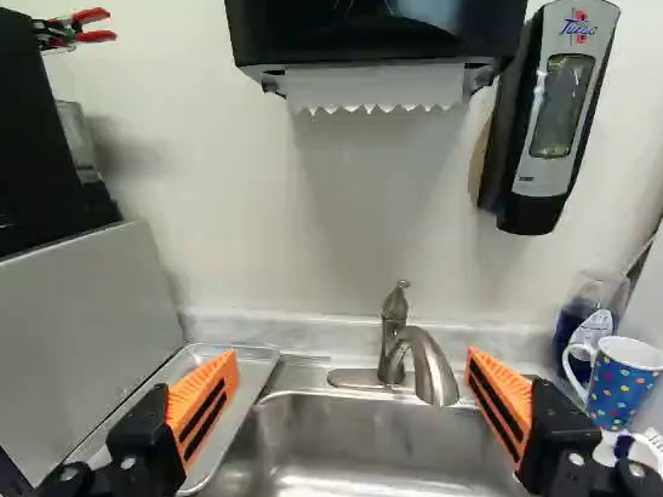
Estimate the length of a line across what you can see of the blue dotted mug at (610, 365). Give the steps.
True span ≈ 13.2 cm
Endpoints: (585, 402), (630, 338)
Span in pixels = √((630 − 585)² + (402 − 338)²) = 78 px
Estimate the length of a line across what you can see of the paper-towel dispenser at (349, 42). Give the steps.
True span ≈ 28.8 cm
Endpoints: (232, 42), (516, 42)
Span in pixels = 516 − 232 = 284 px
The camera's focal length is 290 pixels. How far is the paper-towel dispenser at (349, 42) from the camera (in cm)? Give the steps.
Distance from the camera = focal length × true span ÷ span in pixels = 290 × 28.8 ÷ 284 = 29.4 cm
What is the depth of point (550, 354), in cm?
61.9
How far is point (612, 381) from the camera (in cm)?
45.0
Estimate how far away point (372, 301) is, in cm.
64.7
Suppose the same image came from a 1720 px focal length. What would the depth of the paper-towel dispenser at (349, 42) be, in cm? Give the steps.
Distance from the camera = focal length × true span ÷ span in pixels = 1720 × 28.8 ÷ 284 = 174.4 cm
